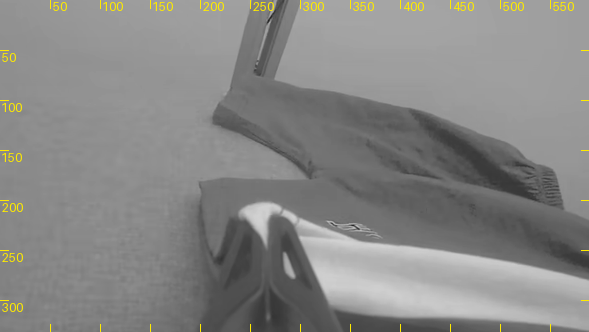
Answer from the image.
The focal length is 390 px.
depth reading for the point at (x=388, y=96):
706 mm
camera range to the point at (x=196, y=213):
220 mm
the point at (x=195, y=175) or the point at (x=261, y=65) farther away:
the point at (x=261, y=65)
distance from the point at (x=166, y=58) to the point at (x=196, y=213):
458 mm
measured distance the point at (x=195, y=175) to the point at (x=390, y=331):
147 mm
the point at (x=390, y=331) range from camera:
196 mm
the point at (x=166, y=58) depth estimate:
610 mm
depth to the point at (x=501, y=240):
263 mm
